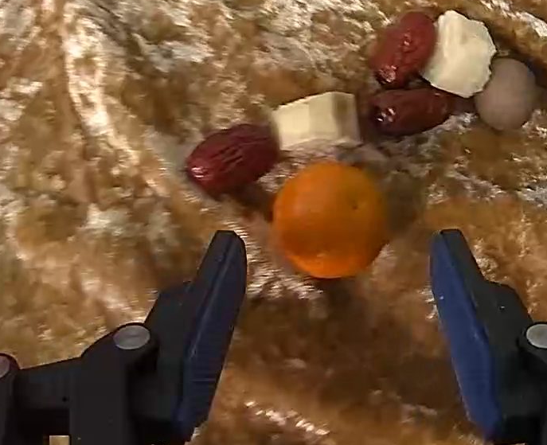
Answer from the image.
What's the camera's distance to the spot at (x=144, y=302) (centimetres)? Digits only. 14.0
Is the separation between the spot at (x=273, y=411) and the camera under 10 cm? no
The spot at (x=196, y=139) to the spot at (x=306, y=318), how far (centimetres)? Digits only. 6.6
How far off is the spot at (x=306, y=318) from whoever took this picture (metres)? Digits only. 0.146
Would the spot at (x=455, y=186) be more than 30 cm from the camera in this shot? no
